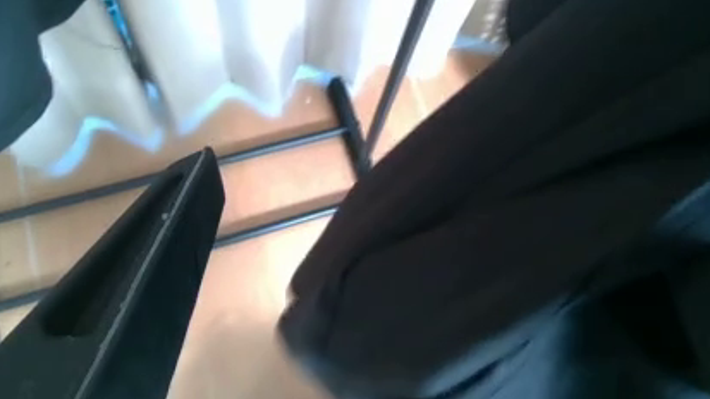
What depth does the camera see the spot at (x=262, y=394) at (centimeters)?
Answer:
The camera is 105.4 centimeters from the spot at (x=262, y=394).
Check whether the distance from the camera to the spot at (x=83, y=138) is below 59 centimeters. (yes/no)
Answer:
no
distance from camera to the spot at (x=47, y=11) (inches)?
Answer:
Around 20.0 inches.
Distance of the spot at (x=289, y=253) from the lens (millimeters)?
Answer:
Estimated at 1140 millimeters.
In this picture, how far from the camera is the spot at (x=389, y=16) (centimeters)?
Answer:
Roughly 115.1 centimeters from the viewpoint.
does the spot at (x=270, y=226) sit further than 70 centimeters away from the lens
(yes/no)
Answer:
yes
